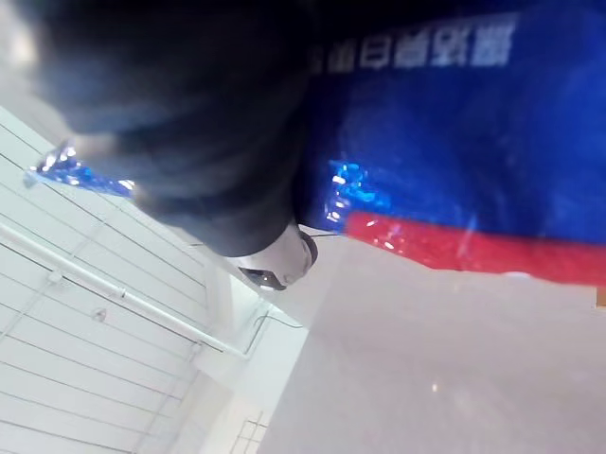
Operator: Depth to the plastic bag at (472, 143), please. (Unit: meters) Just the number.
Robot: 0.061
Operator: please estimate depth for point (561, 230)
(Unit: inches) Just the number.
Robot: 2.4
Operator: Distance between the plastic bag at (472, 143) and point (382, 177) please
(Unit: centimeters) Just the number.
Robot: 2.1
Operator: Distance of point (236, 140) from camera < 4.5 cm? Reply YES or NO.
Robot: NO
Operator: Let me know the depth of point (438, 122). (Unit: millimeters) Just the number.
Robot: 61
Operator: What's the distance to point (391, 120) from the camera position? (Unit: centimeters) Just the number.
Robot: 6.5
